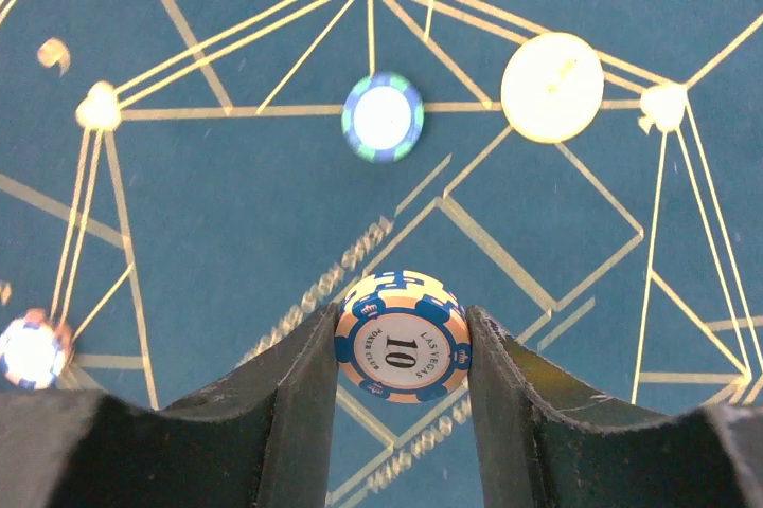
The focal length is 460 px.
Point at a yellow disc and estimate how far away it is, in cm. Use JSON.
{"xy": [550, 92], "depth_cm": 22.2}
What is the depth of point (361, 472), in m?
0.29
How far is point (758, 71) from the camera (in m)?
0.21
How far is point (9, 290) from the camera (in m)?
0.28
